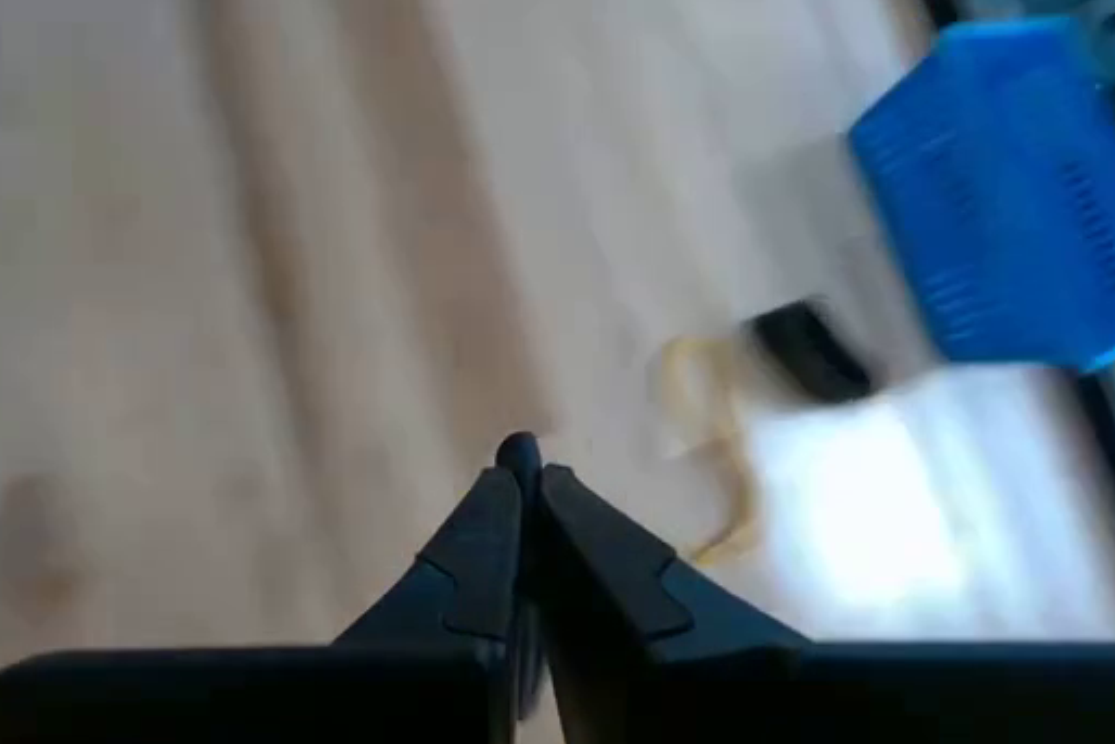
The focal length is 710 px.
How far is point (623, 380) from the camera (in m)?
0.249
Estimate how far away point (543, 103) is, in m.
0.263
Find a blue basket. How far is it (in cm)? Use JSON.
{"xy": [996, 152], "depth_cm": 28.4}
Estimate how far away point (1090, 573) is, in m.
0.344
